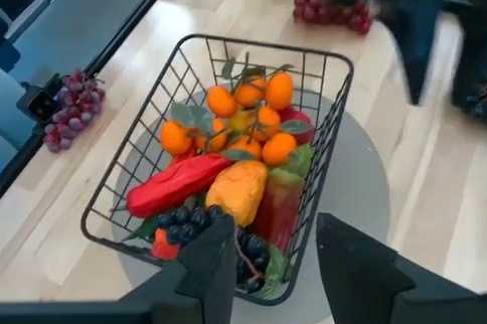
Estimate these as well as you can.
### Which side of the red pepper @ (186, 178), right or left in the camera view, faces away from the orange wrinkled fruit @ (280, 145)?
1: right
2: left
2

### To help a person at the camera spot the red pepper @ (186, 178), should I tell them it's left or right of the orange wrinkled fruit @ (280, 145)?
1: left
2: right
1

